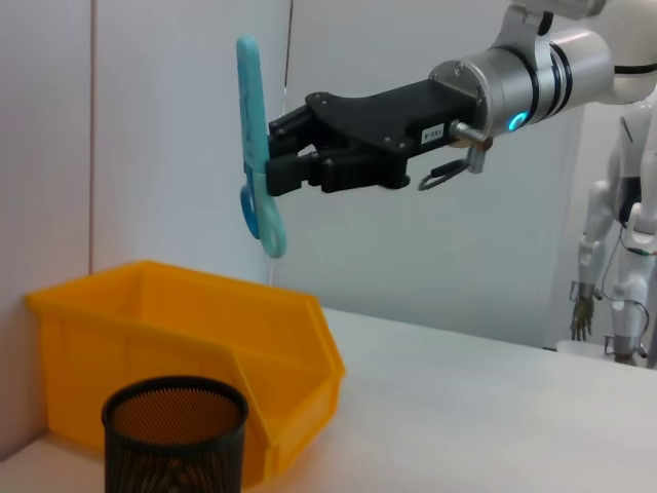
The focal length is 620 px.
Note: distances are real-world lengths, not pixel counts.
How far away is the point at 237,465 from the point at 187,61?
1.347 feet

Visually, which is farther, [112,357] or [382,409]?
[382,409]

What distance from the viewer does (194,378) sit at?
399mm

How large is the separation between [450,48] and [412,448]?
49.5cm

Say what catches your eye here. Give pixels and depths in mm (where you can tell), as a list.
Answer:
- scissors [250,123]
- pen holder [174,437]
- trash can [268,338]: 546 mm

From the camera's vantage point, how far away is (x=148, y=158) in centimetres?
59.0

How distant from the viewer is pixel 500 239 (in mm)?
837

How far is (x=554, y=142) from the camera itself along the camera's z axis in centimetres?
79.2

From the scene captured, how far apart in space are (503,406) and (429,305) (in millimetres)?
265

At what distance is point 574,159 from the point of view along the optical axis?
2.602 feet

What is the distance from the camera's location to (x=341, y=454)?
51.8cm

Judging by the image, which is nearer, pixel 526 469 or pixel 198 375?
pixel 198 375

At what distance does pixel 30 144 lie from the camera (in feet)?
1.49

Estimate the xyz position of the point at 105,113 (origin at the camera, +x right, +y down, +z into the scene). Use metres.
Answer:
(-0.178, -0.112, 0.520)

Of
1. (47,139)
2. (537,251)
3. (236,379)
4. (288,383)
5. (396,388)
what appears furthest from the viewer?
(537,251)

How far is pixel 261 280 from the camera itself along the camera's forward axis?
91.2 centimetres

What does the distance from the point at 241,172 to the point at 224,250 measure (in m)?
0.10

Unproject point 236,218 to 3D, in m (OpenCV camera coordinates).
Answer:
(-0.108, -0.039, 0.795)
